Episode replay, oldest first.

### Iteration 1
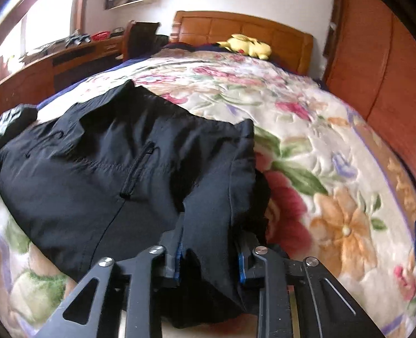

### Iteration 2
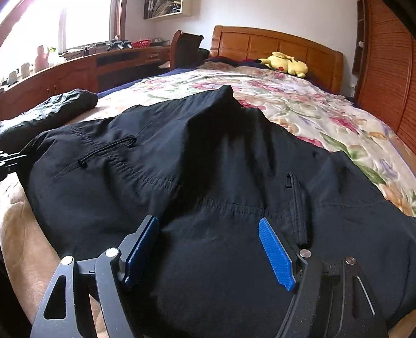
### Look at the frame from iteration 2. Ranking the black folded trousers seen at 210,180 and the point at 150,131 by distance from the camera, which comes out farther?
The point at 150,131

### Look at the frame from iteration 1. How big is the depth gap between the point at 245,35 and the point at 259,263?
113.7 centimeters


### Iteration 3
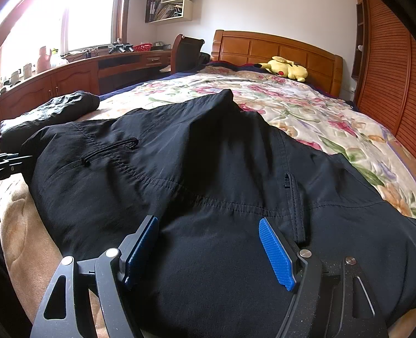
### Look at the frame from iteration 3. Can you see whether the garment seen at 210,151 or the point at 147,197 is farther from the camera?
The garment seen at 210,151

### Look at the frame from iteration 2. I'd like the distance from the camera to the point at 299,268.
6.2 centimeters


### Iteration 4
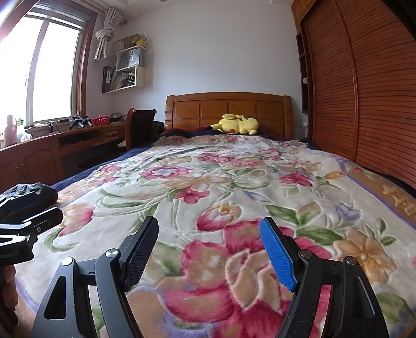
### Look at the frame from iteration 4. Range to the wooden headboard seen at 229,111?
171.4 centimeters

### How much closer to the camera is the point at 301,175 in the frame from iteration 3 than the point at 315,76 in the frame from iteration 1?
111.4 centimeters

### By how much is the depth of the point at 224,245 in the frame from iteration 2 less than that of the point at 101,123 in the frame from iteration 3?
12.9 centimeters

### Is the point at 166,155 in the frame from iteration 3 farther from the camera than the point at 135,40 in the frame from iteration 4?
No

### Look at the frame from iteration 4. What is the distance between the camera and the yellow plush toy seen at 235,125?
152.8 centimeters

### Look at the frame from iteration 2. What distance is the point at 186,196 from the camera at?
15.2 centimeters

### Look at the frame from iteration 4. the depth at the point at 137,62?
165.8 centimeters

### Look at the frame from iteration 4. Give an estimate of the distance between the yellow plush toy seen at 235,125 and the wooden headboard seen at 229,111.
27.4 centimeters

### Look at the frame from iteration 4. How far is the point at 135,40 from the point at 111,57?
42.0 centimeters

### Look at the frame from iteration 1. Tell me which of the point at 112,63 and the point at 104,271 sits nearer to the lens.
The point at 104,271

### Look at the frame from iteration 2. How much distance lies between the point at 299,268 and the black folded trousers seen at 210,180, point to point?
12.0 centimeters

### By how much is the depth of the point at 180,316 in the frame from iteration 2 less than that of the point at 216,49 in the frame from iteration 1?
110.9 centimeters

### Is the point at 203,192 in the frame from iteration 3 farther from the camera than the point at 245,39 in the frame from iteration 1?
No

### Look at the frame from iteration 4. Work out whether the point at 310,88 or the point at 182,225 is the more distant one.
The point at 310,88

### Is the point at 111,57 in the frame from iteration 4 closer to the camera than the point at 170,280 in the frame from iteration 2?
No

